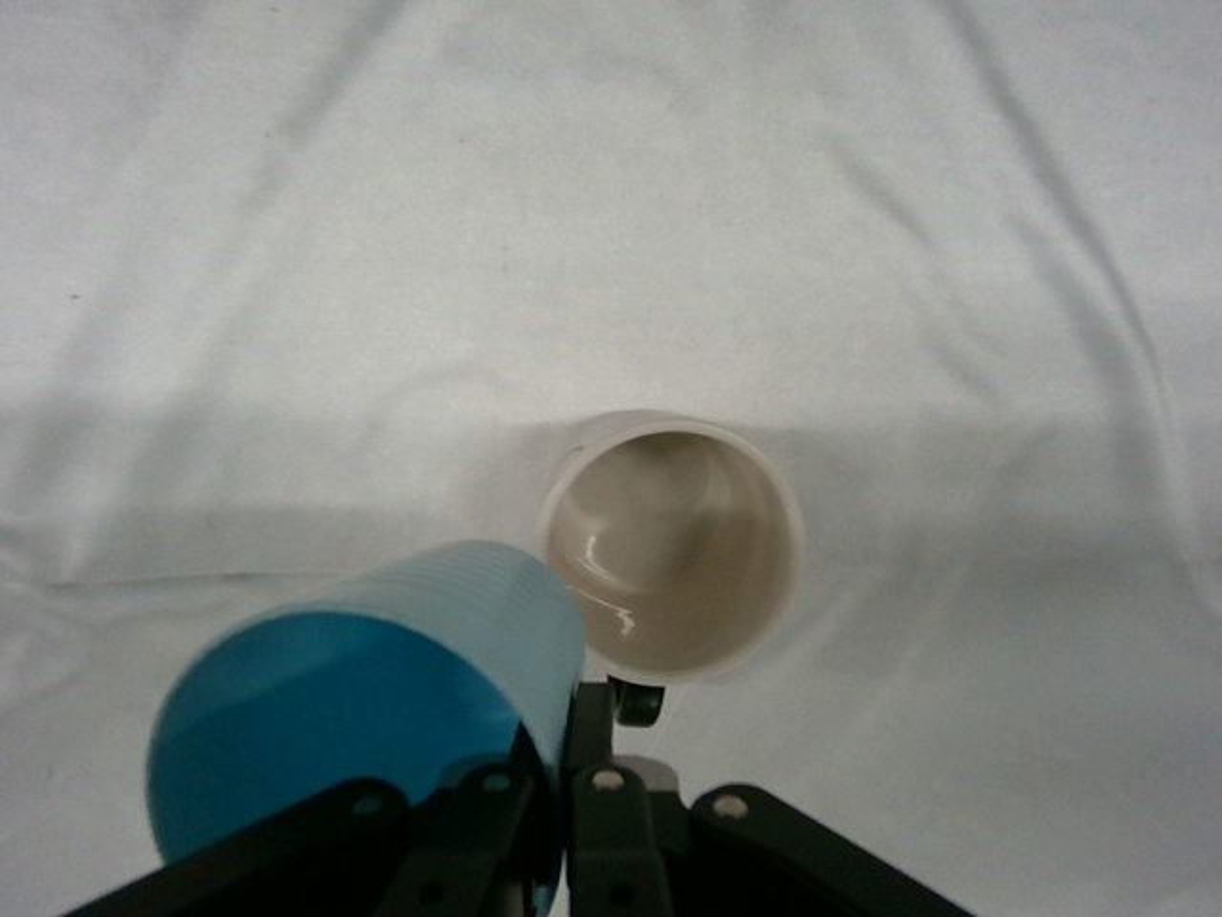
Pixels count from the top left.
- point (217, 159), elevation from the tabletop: 0.0 cm.
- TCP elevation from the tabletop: 17.5 cm.
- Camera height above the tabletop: 32.8 cm.
